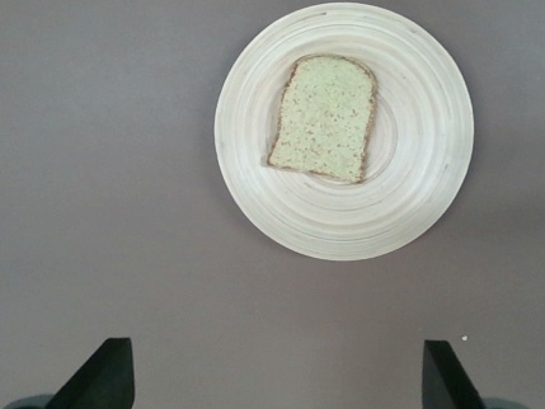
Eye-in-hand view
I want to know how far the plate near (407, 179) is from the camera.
The camera is 23 inches from the plate near (407, 179).

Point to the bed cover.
The camera can't see the bed cover from here.

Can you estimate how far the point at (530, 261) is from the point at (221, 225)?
approx 16 inches

